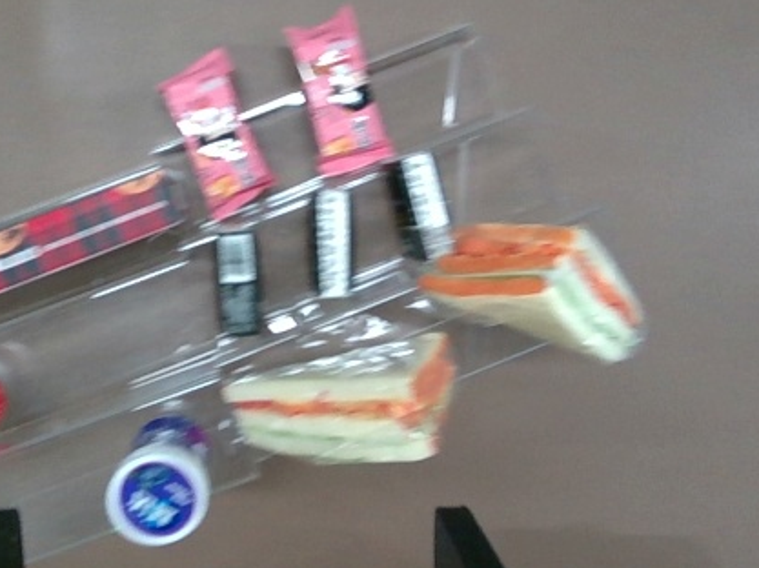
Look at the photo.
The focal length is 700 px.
Which side of the sandwich, left or right from the camera's view, can a gripper come in from sideways with no risk of bumping the paler wedge?
=> right
Does nudging the paler wedge toward the right edge of the picture mean closing in on the sandwich sideways?
=> yes
With y growing downward, would a filter keeping objects whose y is smaller than the y of the sandwich keep the paler wedge?
=> no
